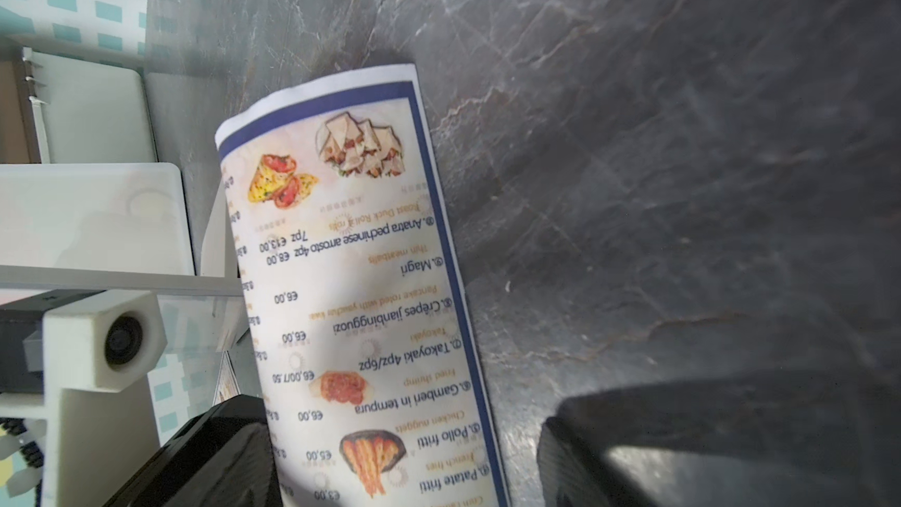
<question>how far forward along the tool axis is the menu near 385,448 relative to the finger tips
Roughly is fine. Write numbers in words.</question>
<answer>One centimetre.</answer>
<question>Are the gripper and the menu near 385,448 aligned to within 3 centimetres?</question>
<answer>Yes.</answer>
